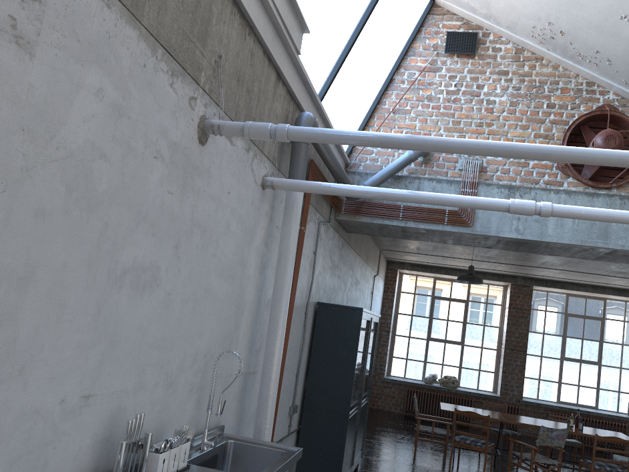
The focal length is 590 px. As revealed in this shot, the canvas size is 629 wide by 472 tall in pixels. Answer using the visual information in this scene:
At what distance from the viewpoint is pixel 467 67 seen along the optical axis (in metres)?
7.93

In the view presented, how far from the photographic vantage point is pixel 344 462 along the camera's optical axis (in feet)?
23.3

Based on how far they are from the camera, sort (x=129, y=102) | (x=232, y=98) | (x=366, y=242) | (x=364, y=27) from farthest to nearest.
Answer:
(x=366, y=242), (x=364, y=27), (x=232, y=98), (x=129, y=102)

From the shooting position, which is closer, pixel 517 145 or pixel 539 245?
pixel 517 145

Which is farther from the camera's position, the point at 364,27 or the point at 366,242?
the point at 366,242

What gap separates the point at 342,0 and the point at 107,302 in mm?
3954

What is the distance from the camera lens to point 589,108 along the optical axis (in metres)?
7.52

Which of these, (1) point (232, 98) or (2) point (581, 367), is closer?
(1) point (232, 98)

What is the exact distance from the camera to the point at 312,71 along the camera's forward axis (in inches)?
224

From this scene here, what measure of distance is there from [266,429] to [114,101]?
2.97 m

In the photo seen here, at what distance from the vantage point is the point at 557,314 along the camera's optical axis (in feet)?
51.3

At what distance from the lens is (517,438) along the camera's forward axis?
10993 millimetres

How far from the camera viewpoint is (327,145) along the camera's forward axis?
226 inches

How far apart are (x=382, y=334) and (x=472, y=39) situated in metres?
9.38

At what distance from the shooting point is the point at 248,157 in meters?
4.31

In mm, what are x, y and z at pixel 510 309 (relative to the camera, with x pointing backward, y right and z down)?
(-15156, 5024, 1883)

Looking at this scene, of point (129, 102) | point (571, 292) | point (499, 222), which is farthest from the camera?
point (571, 292)

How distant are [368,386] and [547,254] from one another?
3.26 meters

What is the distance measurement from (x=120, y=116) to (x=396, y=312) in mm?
14373

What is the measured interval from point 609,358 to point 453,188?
10.3 m

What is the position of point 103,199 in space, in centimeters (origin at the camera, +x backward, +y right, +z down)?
(-258, -92, -16)

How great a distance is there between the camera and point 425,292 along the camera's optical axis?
53.8 ft

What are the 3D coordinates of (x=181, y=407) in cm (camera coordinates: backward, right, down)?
(-364, -82, 106)
